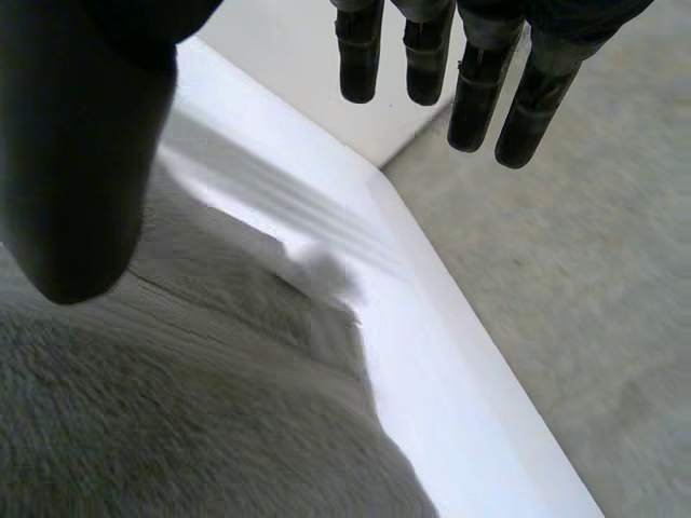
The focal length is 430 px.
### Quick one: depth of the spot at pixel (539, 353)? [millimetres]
Somewhere near 598 millimetres.

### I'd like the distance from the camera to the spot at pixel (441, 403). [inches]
14.8 inches or so.

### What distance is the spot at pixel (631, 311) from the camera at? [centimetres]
Depth: 53.9 centimetres.

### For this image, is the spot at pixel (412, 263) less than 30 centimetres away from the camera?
Nope

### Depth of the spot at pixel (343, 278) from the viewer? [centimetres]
That's 40.8 centimetres.

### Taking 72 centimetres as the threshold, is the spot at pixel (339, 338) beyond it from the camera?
Nope

